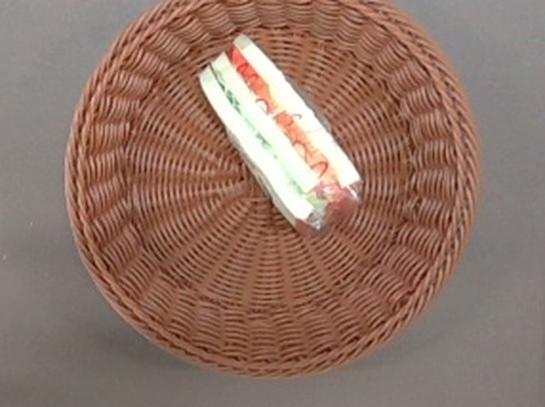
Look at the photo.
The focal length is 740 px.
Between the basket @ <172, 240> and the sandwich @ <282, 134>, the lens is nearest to the sandwich.
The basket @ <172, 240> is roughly 292 millimetres across.
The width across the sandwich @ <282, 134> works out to 53 millimetres.
